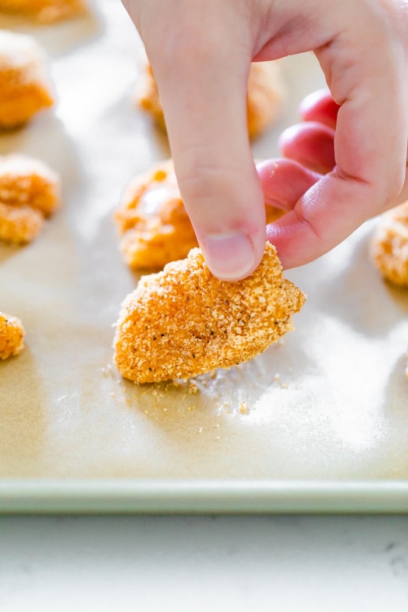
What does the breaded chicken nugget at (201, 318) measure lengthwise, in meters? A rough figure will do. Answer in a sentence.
From one end to the other, the breaded chicken nugget at (201, 318) is roughly 0.04 m.

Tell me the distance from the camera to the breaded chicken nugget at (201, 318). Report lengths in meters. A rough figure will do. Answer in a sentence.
The z-distance from the camera to the breaded chicken nugget at (201, 318) is 0.23 m.

